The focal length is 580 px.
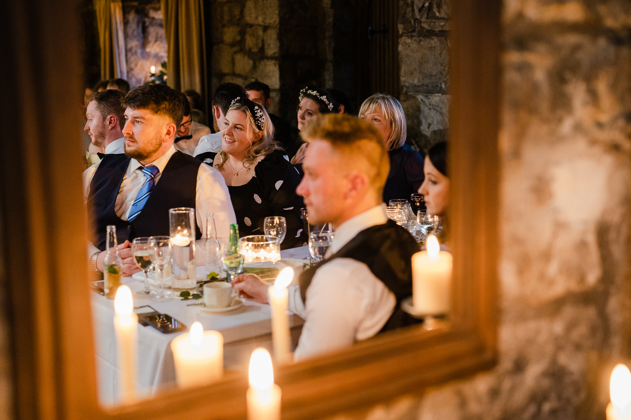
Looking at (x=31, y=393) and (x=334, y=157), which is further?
(x=334, y=157)

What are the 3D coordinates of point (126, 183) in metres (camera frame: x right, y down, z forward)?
(-0.98, -0.14, 3.03)

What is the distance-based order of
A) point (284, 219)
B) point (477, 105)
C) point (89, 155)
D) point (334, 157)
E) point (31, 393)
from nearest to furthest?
1. point (31, 393)
2. point (477, 105)
3. point (334, 157)
4. point (284, 219)
5. point (89, 155)

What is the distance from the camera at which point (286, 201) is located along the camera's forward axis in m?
3.56

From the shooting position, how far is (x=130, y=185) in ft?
9.89

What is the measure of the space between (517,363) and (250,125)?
101 inches

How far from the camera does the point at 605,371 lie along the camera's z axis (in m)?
1.44

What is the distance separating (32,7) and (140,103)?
7.13 ft

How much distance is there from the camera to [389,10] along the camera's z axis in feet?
17.7

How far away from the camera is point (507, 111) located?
1.21 m

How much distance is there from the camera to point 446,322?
1.33m

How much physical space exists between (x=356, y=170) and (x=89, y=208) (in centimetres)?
189

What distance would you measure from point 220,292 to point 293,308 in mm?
254

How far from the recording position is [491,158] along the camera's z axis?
3.90 ft

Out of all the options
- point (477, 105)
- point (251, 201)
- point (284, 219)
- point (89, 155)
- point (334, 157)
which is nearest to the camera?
point (477, 105)

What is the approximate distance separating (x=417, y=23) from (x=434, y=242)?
336cm

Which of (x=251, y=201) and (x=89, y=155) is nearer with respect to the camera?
(x=251, y=201)

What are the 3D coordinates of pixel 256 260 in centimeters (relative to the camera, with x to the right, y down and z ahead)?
(-26, 22, 251)

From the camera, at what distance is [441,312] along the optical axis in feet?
4.71

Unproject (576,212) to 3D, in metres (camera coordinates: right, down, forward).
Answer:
(0.60, 0.01, 1.34)

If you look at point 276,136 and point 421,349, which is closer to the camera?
point 421,349

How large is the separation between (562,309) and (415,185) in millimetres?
2564

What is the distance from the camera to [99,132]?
3623 mm
